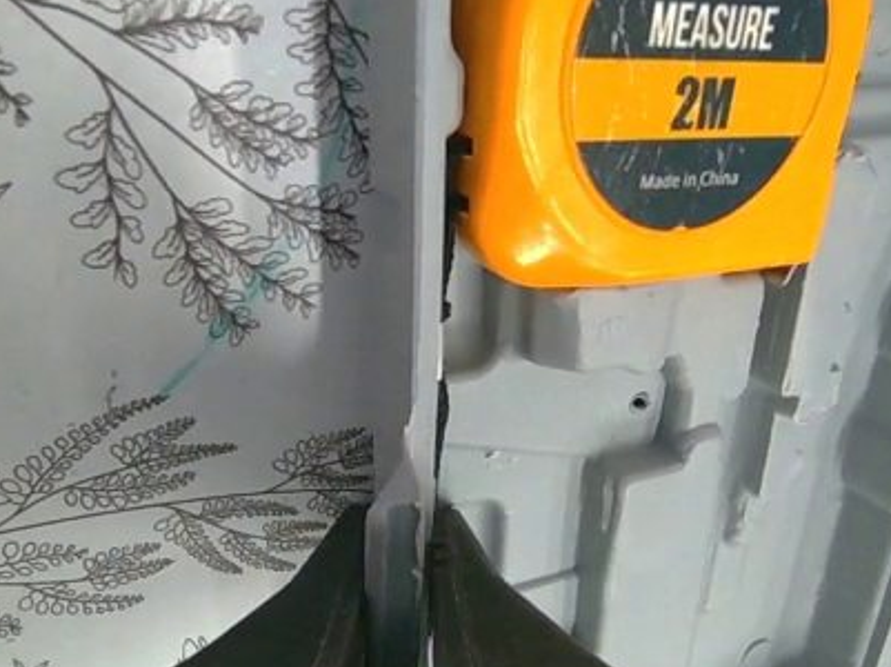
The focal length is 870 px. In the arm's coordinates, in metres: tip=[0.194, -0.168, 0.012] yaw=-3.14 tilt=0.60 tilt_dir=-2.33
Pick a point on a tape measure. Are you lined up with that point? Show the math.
Tape measure: pixel (665, 27)
Going straight down, the gripper lands at: (391, 515)
Error right in the image ≈ 0.024 m
Error up in the image ≈ 0.079 m
Image right, in the arm's axes = (cos(yaw), sin(yaw)) = (cos(-3.14), sin(-3.14)) = (-1.000, -0.002)
Image up, in the arm's axes = (-sin(yaw), cos(yaw)) = (0.002, -1.000)
Move = error right × image right + error up × image up = 0.024 × (-1.000, -0.002) + 0.079 × (0.002, -1.000) = (-0.024, -0.079) m
Goal = tip + move = (0.194, -0.168) + (-0.024, -0.079) = (0.170, -0.247) m
Distance to move = √((-0.024)² + (-0.079)²) = 0.083 m
Lined up (within 0.02 m)? 0.083 ≥ 0.02, so no
